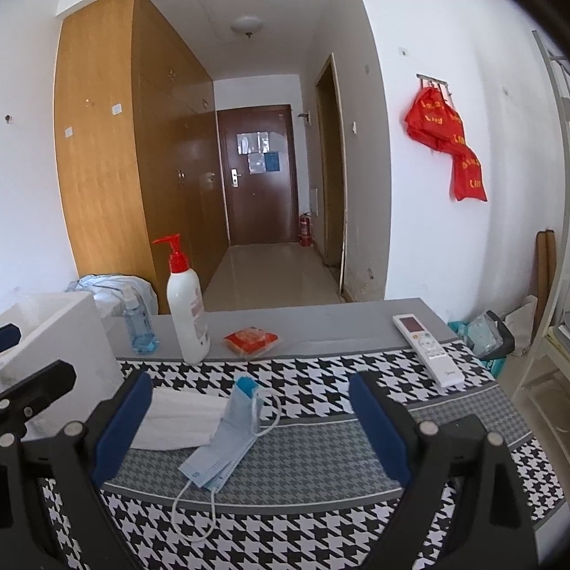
If the foam box located at <73, 333> were knocked straight sideways toward the farther of the photo's left and right edges, which edge would it head for, right or left?
A: right
B: left
-> A
Is the pixel column number of the remote located at <427, 346> lower than that of the image's centre column?
A: no
B: yes
-> A
